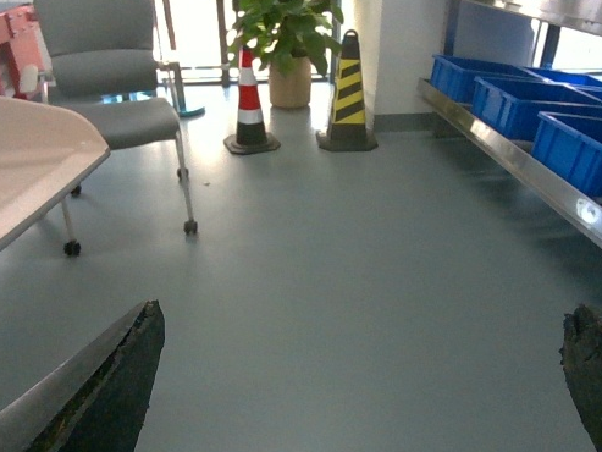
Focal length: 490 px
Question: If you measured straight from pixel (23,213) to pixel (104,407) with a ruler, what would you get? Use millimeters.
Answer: 250

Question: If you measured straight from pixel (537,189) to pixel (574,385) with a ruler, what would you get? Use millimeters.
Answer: 1822

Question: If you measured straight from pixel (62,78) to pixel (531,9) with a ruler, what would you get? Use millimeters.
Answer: 1802

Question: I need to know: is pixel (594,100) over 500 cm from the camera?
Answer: no

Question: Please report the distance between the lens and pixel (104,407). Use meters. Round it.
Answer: 0.08

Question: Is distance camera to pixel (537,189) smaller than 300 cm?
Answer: yes

